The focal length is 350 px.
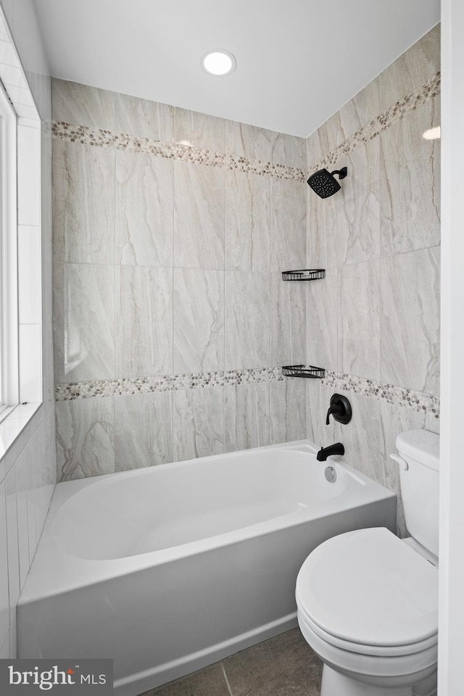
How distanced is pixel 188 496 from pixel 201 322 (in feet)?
3.31

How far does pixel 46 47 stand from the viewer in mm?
1583

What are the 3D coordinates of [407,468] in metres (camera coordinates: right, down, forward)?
(0.71, 0.49, 1.43)

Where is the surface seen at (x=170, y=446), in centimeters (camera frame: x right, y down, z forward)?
(-36, 57, 205)

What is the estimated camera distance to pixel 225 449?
219 centimetres

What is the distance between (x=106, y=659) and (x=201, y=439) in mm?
1092

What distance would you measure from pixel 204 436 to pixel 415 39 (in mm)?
2197

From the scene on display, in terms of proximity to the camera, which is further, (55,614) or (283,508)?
(283,508)

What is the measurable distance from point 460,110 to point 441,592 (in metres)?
0.98

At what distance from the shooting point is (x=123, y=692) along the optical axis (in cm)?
126

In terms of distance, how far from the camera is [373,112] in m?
1.80

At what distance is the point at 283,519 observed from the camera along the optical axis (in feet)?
4.92

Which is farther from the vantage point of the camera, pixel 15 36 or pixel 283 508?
pixel 283 508

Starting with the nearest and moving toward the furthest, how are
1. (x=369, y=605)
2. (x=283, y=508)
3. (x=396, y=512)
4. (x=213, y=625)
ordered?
(x=369, y=605)
(x=213, y=625)
(x=396, y=512)
(x=283, y=508)

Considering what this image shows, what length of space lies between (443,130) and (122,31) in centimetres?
148

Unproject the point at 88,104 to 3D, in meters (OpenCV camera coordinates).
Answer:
(-0.74, -1.26, 1.83)

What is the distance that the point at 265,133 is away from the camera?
7.32 feet

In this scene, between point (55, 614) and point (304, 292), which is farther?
point (304, 292)

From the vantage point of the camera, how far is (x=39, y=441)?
1420 mm

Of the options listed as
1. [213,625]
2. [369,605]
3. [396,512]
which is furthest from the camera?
[396,512]

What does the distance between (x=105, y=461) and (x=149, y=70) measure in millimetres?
1993

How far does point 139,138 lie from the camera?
6.31 ft

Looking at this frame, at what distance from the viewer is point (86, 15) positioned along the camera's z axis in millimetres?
1411
